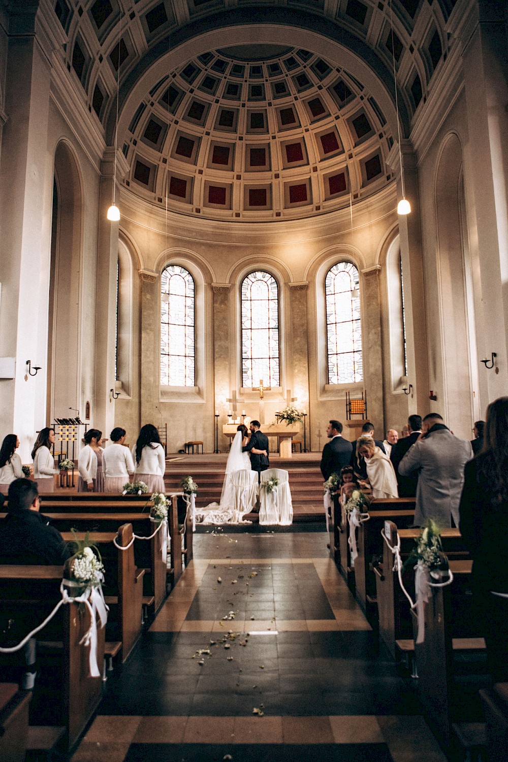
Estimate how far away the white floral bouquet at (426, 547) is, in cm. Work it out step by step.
Edges: (430, 519), (430, 569)
Actual size ≈ 28.6 cm
Size in pixels = 569 - 519 = 50 px
Focal length ≈ 520 px
Distance from the camera = focal length × actual size / size in pixels = 520 × 28.6 / 50 = 297.4 cm
